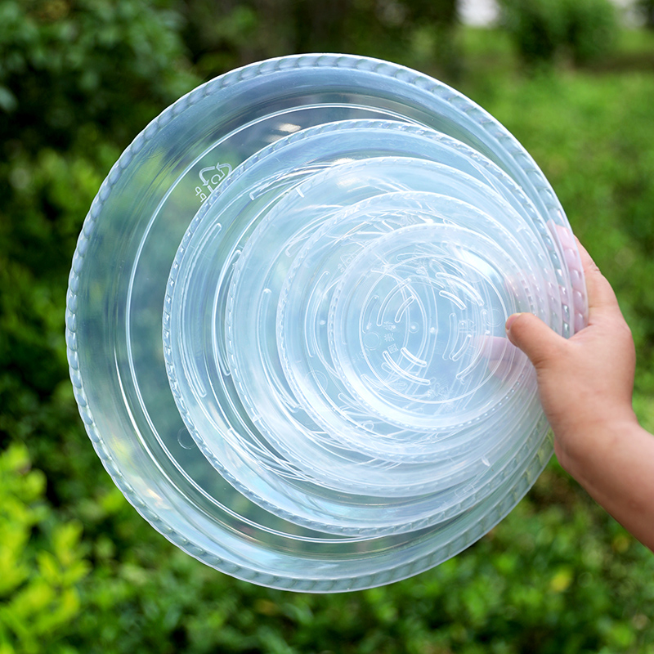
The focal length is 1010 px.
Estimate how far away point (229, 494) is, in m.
0.670
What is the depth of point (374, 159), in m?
0.637
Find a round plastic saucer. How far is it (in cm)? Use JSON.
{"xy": [320, 320], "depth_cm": 67.1}
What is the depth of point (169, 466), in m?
0.674
